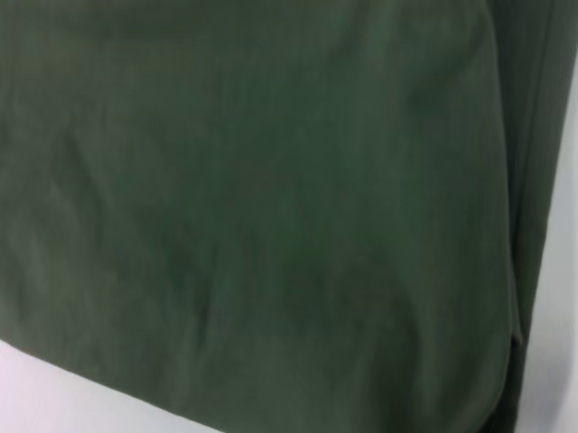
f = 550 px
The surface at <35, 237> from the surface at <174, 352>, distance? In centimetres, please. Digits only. 10.6
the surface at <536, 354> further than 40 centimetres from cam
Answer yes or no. no
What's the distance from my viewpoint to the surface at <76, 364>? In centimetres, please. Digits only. 27.3
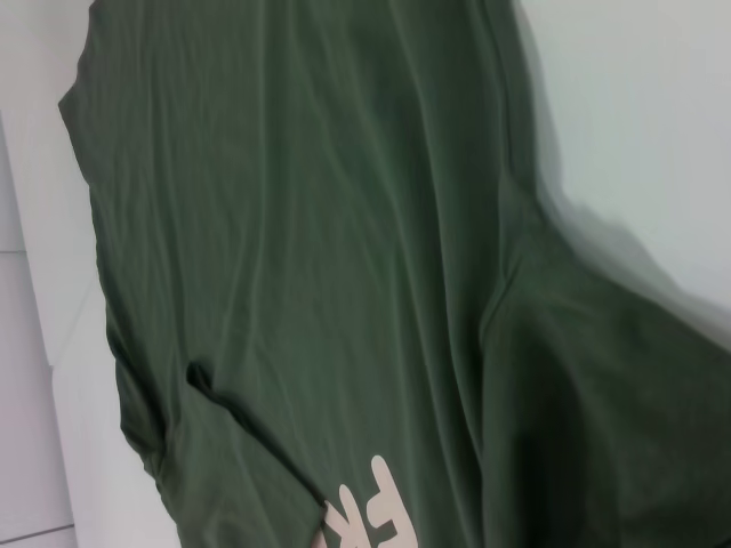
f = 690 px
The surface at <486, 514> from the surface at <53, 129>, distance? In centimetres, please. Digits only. 73.1
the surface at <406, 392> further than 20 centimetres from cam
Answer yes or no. yes
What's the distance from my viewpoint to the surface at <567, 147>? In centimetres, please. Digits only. 22.4
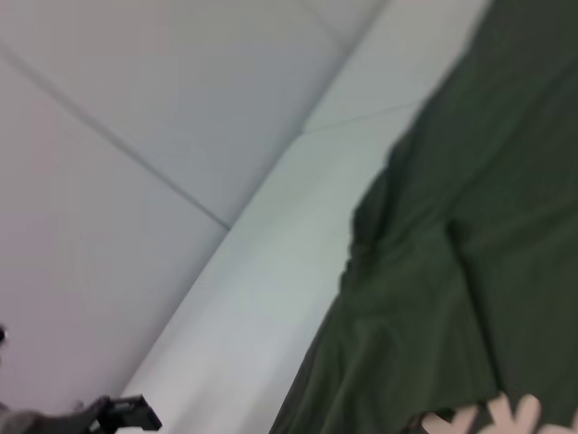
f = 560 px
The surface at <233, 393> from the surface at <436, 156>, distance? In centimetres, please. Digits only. 32.3
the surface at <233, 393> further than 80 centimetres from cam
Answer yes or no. no
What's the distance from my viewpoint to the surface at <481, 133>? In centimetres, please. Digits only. 52.1
